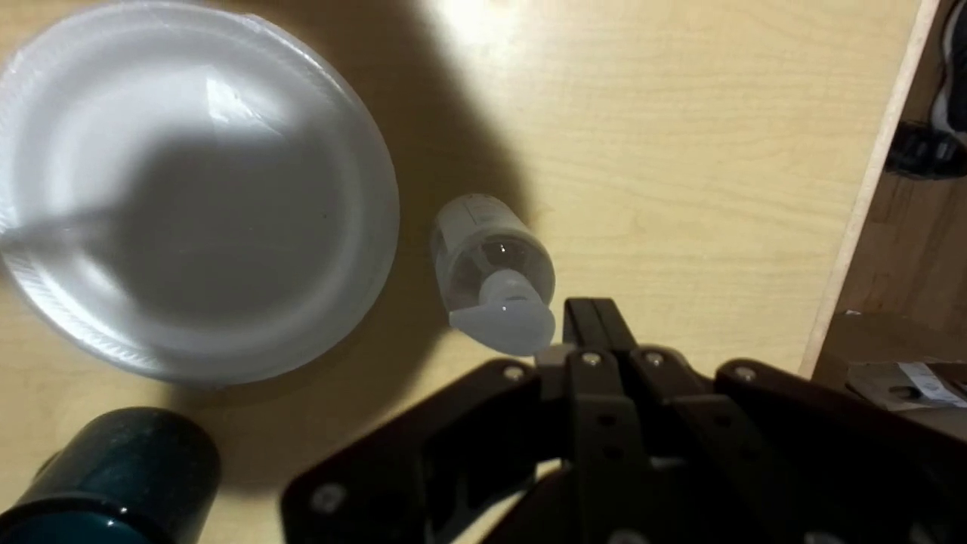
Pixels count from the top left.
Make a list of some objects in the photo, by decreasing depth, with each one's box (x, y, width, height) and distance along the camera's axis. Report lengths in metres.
1. black shoe: [885, 122, 82, 58]; 1.246 m
2. cardboard box: [813, 314, 154, 126]; 1.246 m
3. white foam plate: [0, 2, 399, 383]; 0.317 m
4. dark green mug: [0, 407, 221, 137]; 0.301 m
5. clear pump bottle: [431, 194, 124, 162]; 0.248 m

